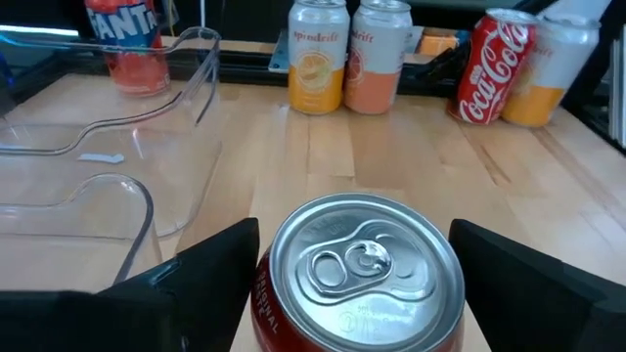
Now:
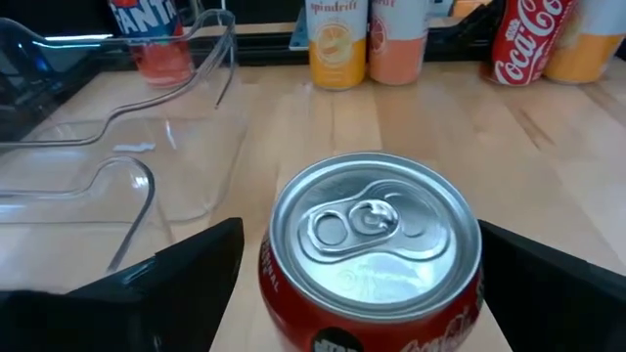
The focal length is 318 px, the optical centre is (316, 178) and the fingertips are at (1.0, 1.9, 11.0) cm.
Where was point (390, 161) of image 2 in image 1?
[380, 202]
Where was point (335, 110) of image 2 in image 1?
[311, 133]
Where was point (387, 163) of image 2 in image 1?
[377, 204]
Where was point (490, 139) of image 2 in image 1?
[454, 172]
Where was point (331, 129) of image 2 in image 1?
[306, 152]
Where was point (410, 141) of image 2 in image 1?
[381, 169]
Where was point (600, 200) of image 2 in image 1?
[547, 234]
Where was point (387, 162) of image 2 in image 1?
[377, 203]
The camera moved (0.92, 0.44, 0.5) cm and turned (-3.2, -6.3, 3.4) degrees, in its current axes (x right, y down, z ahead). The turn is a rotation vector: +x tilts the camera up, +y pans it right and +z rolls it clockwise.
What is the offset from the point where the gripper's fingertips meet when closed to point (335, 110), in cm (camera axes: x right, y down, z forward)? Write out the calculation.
Match in image 1: (311, 133)
Lens distortion: small
With the camera's turn undone = (311, 133) rotated by (3.2, 6.3, -3.4) degrees = (343, 114)
Shift in x = 343 - 335 = 8 px, too small to triangulate
Depth by eye: about 35.2 cm
Right of the camera: about 2.2 cm
Down from the camera: about -7.7 cm
Offset = (right, down, depth) - fingertips = (2.2, -7.7, 35.2) - (1.0, 1.9, 11.0) = (1.2, -9.6, 24.2) cm
If I closed now, would that point be between the fingertips? no
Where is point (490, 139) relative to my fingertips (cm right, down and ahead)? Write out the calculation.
Match in image 1: (454, 172)
Lens distortion: small
With the camera's turn undone = (454, 172) rotated by (3.2, 6.3, -3.4) degrees = (497, 144)
Shift in x = 497 - 490 = 7 px, too small to triangulate
Depth by eye: about 30.4 cm
Right of the camera: about 16.9 cm
Down from the camera: about -3.8 cm
Offset = (right, down, depth) - fingertips = (16.9, -3.8, 30.4) - (1.0, 1.9, 11.0) = (15.9, -5.7, 19.4) cm
If I closed now, would that point be between the fingertips? no
